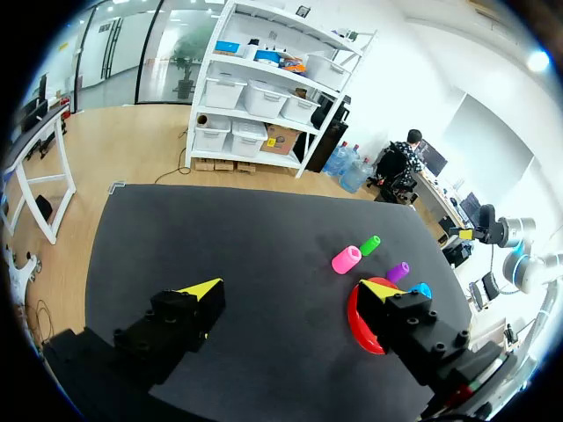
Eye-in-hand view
Can you tell how far the spot at pixel (383,137) is from the camera? (in m)
Answer:
It's roughly 2.23 meters from the lens.
I need to know: is the spot at pixel (290,230) nearer the camera than the spot at pixel (147,180) is? Yes or no?
Answer:
Yes
What's nearer the camera in this picture, the spot at pixel (391,143) or the spot at pixel (311,265)?
Answer:
The spot at pixel (311,265) is closer.
Check whether the spot at pixel (207,166) lies at a greater depth than the spot at pixel (344,107). Yes or no?
Answer:
No
